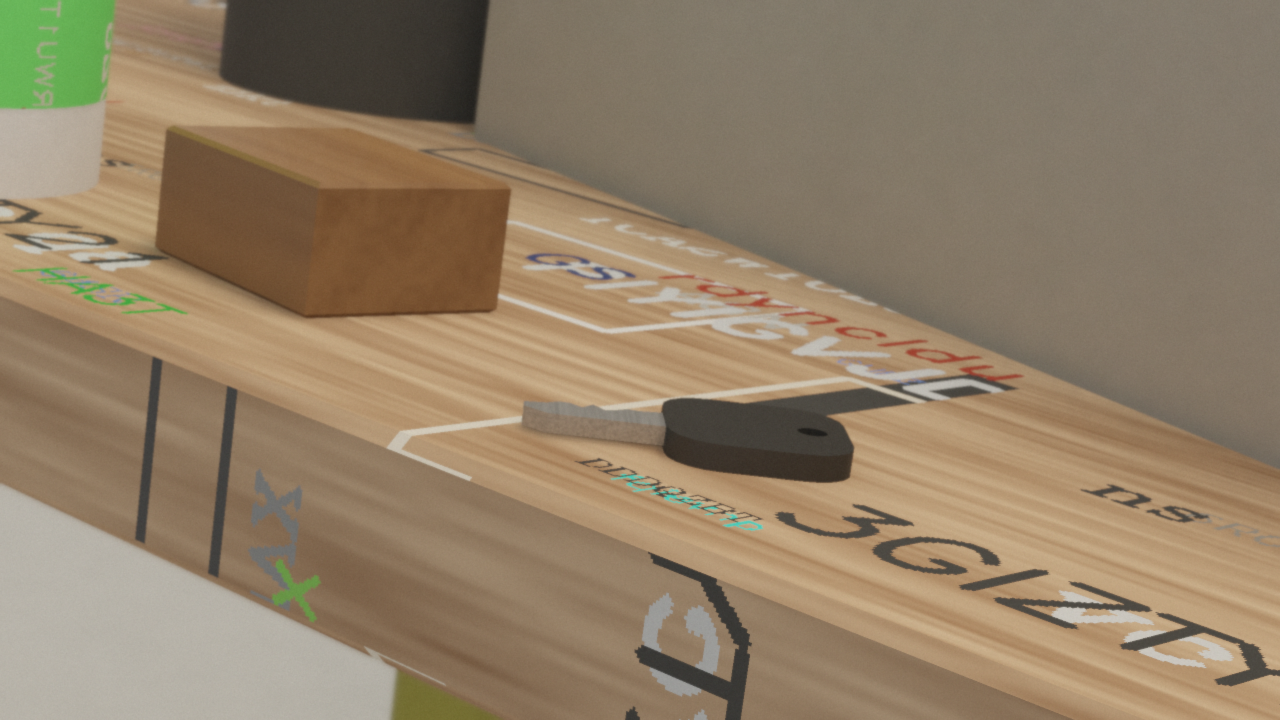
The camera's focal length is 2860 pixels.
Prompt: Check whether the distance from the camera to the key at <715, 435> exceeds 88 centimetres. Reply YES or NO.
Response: NO.

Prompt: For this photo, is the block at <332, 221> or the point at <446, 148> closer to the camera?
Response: block at <332, 221>

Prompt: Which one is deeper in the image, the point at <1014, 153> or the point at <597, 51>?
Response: point at <597, 51>

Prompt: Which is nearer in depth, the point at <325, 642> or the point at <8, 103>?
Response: point at <8, 103>

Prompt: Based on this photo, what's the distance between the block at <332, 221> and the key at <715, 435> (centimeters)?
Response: 7.8

